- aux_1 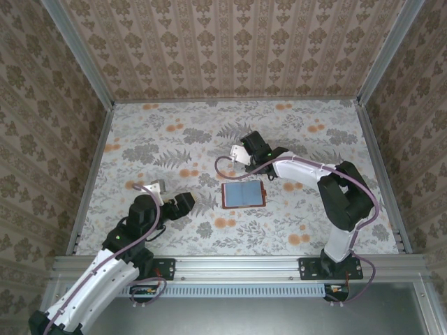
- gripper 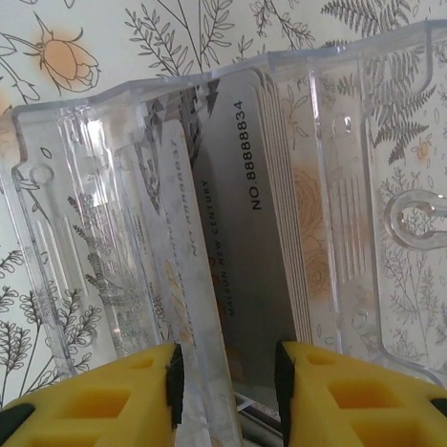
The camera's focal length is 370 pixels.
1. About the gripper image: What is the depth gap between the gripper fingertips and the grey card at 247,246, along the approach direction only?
10 mm
